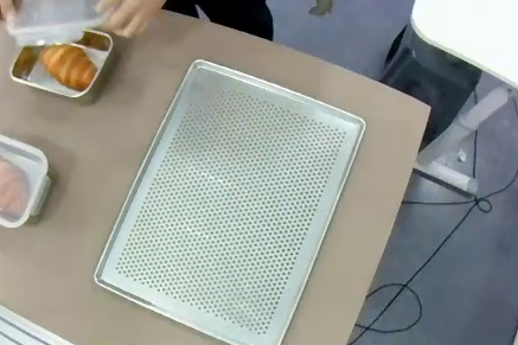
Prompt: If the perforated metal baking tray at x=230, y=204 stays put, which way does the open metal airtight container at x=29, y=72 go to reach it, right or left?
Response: Right.

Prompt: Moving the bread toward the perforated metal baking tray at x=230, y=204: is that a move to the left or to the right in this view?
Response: Right.

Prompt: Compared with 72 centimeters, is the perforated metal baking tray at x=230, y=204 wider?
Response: No.

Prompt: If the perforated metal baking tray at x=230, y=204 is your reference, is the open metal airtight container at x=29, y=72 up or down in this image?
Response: Up.

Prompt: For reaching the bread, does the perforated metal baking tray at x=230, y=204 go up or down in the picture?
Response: Up.

